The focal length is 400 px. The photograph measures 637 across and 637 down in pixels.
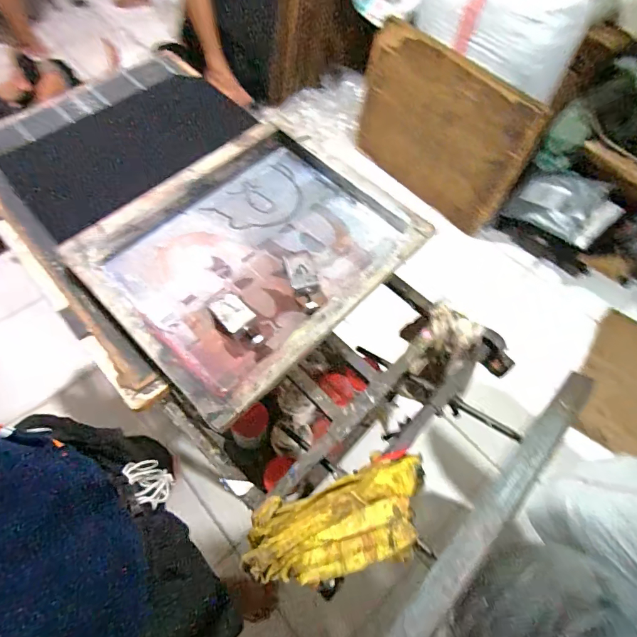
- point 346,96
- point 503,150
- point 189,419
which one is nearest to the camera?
point 189,419

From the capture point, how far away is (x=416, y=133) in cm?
173.4

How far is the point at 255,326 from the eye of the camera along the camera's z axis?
0.746 m

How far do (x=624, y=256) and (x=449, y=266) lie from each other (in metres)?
0.686

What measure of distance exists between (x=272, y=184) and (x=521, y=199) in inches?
49.88

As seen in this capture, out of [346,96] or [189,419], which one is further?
[346,96]

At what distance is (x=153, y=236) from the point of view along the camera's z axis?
2.704 ft

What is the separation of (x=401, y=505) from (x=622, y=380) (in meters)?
1.597

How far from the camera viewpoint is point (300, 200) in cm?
89.5

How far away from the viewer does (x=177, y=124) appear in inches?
43.52

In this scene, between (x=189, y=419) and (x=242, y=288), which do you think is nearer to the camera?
(x=189, y=419)

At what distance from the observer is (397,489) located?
598mm

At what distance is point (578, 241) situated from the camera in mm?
1654

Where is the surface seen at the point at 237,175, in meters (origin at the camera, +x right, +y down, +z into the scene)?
(-0.184, -0.324, 0.908)

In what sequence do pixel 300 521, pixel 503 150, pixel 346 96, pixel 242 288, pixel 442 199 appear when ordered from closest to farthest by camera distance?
pixel 300 521, pixel 242 288, pixel 503 150, pixel 442 199, pixel 346 96

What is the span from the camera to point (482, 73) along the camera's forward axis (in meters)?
1.445

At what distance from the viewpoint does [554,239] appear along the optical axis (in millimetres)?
1710

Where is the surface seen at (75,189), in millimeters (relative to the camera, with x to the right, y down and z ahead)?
(-631, -335, 1040)

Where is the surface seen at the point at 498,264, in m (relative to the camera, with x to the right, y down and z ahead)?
(0.853, -0.254, 1.893)

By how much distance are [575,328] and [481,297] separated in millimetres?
416

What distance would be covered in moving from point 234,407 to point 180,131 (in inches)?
33.40

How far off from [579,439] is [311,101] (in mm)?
2051

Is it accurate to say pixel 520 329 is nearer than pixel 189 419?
No
